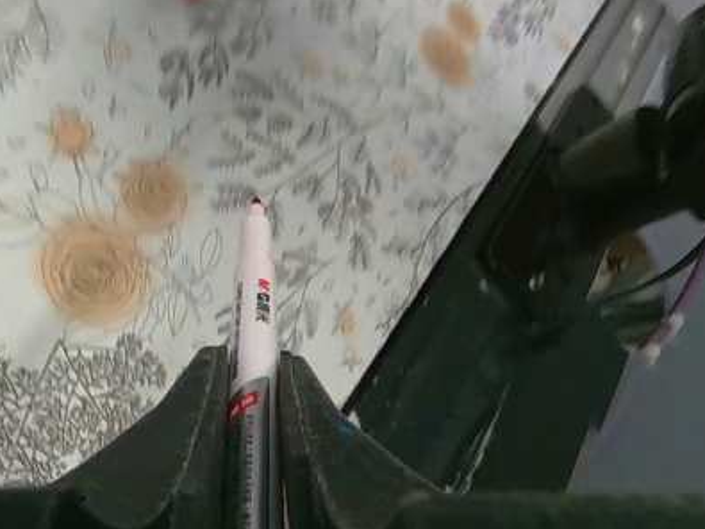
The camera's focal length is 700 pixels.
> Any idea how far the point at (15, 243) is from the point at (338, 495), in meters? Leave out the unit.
0.191
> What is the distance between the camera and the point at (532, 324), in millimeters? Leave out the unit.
383
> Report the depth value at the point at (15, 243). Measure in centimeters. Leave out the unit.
22.5
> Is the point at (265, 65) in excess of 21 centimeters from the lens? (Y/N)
Y
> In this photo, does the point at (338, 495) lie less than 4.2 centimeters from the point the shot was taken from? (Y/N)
N
